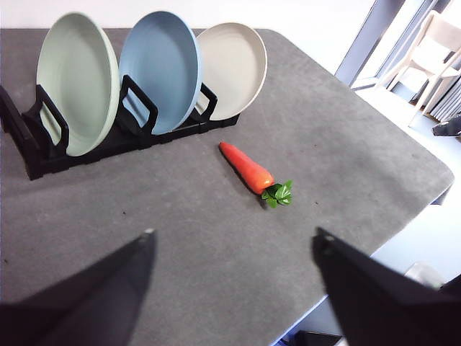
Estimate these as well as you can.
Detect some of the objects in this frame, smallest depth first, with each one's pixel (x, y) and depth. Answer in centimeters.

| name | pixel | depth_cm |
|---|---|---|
| black dish rack | [40, 156] | 45.3 |
| light green plate | [78, 69] | 49.4 |
| orange toy carrot | [256, 177] | 56.6 |
| blue plate | [160, 53] | 56.7 |
| beige plate | [234, 55] | 66.9 |

